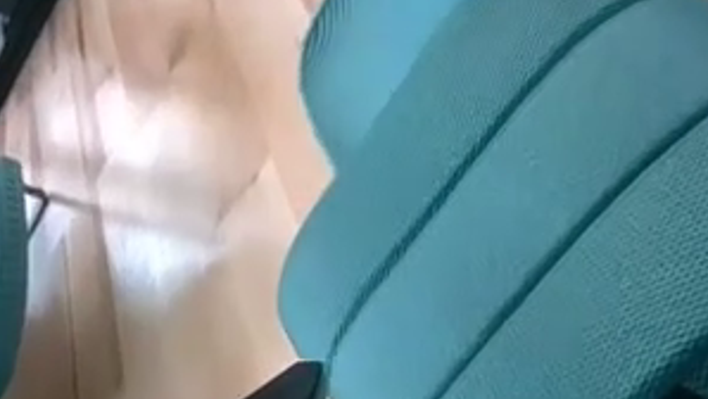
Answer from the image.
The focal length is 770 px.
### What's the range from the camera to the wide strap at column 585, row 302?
Its depth is about 10.3 cm.

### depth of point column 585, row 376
Roughly 9.9 cm.

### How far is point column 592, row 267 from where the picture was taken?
Point column 592, row 267 sits about 10.5 cm away.

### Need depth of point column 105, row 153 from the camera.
Close to 48.4 cm.

